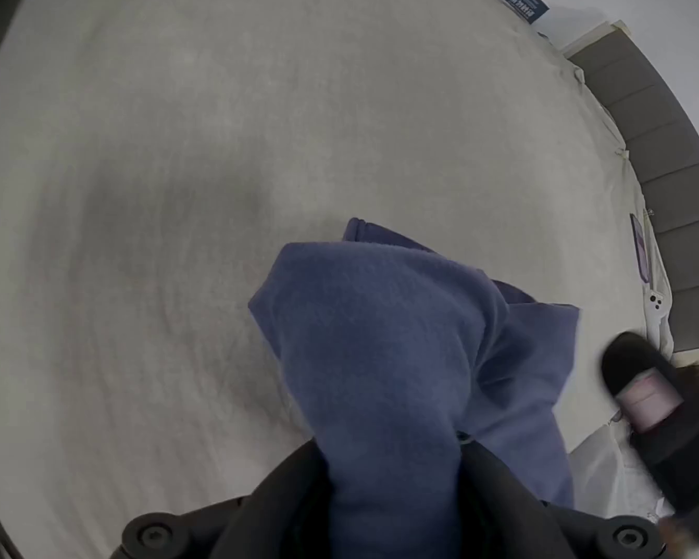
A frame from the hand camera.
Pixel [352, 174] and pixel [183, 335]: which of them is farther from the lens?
pixel [352, 174]

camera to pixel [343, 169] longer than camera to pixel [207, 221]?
Yes

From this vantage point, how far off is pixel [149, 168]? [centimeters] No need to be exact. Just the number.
11

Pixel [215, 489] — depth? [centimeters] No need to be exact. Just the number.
9

